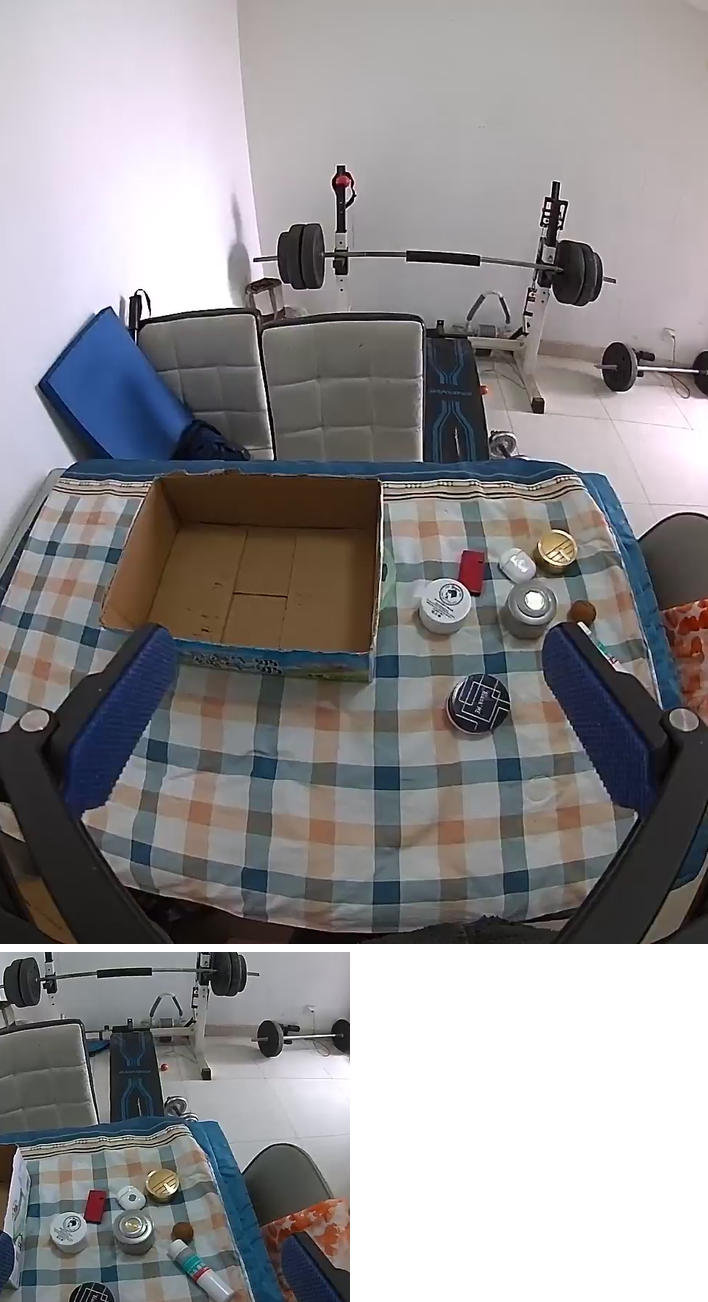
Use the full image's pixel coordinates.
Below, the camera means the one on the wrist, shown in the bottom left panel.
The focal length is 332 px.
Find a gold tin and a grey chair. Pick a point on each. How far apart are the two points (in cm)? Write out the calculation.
Gold tin: pixel (161, 1186), depth ≈ 63.4 cm
Grey chair: pixel (289, 1183), depth ≈ 57.7 cm
Gap across the image ≈ 23.9 cm
Depth gap = 63.4 - 57.7 = 5.7 cm
Distance = √(gap across the image² + depth gap²) = √(23.9² + 5.7²) = 24.6 cm
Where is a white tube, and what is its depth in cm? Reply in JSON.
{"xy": [200, 1272], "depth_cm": 50.4}
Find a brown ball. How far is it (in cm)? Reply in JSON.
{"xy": [182, 1232], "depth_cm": 57.1}
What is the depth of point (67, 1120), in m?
1.166
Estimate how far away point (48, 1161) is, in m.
0.695
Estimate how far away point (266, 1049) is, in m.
2.305
